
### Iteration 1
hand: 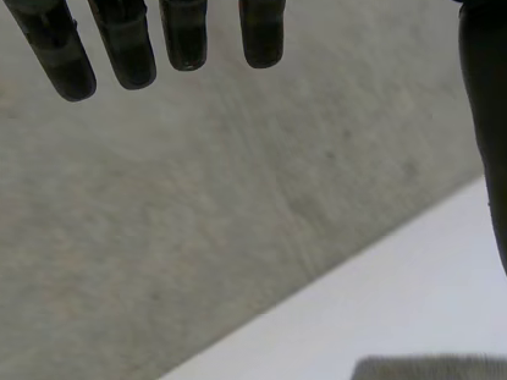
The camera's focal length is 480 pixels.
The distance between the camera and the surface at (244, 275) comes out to 66 cm.
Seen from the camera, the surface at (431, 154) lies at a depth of 74 cm.

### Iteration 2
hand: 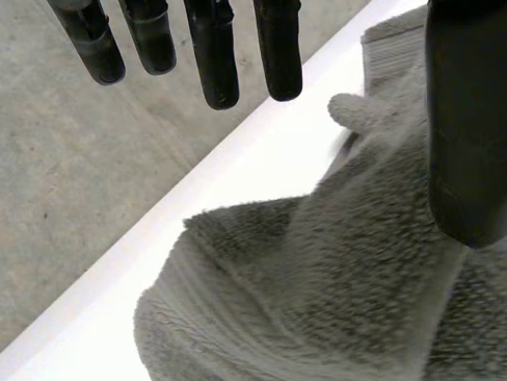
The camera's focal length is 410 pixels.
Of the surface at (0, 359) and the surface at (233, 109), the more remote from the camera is the surface at (233, 109).
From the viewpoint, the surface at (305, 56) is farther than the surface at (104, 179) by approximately 17 cm.
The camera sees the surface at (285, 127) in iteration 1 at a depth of 67 cm.
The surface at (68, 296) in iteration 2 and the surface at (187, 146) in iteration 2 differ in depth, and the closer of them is the surface at (68, 296) in iteration 2.
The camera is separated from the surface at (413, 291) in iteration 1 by 54 cm.
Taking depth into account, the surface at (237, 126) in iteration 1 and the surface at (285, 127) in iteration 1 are 7 cm apart.
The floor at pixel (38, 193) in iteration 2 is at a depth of 61 cm.
